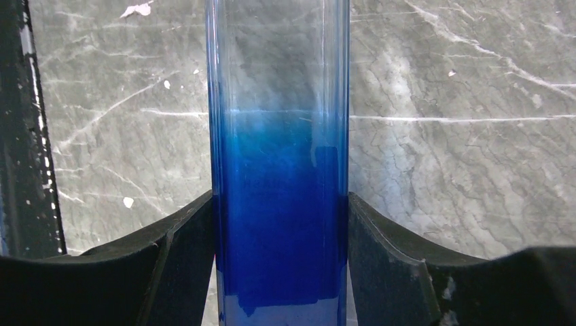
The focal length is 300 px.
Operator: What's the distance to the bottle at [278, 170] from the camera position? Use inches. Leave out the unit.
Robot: 4.9
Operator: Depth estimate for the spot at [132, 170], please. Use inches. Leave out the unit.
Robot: 10.0
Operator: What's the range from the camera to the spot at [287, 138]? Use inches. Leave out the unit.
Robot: 4.8
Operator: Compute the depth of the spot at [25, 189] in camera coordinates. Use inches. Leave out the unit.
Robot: 10.9
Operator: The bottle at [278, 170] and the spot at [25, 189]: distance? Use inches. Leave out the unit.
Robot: 11.6
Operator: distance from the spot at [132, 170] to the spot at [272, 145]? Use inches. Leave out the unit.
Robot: 7.3
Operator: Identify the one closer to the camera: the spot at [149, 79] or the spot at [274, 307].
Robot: spot at [274, 307]
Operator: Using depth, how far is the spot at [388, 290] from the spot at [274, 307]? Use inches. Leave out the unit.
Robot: 2.7
